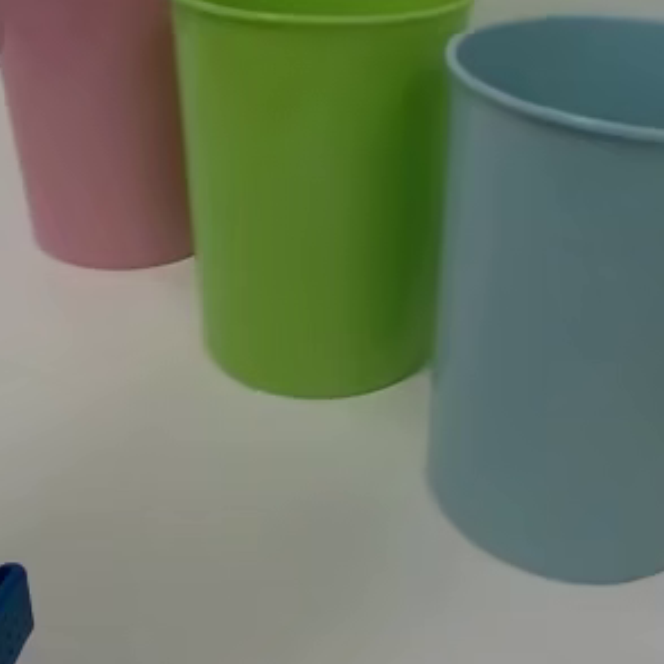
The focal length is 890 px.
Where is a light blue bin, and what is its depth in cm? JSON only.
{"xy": [615, 260], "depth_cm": 32.0}
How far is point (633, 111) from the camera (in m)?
0.440
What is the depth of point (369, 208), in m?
0.461
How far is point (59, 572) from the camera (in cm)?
40.8
